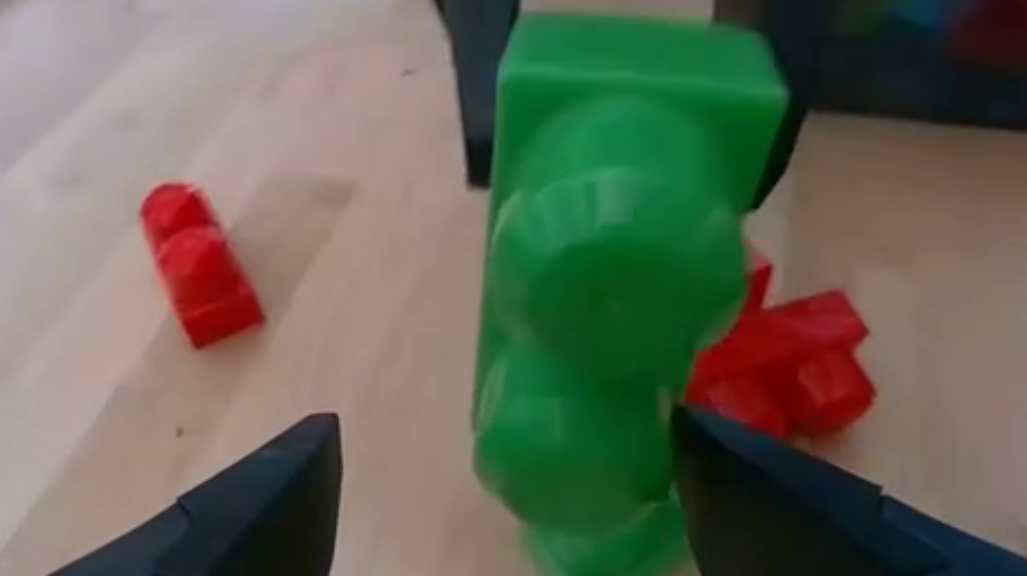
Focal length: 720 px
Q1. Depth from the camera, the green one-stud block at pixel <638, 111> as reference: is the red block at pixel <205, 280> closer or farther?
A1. farther

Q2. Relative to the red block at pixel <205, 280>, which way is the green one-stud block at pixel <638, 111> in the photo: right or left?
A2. right

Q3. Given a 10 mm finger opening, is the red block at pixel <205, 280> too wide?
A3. yes

